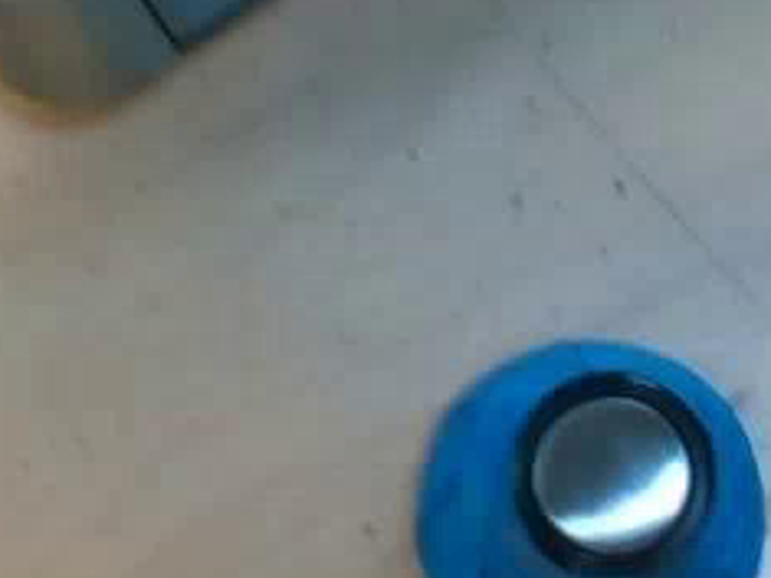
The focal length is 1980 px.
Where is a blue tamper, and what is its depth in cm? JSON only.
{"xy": [588, 510], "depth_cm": 22.8}
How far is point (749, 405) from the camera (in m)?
0.301
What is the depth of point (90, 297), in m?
0.302
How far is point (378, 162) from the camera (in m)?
0.309
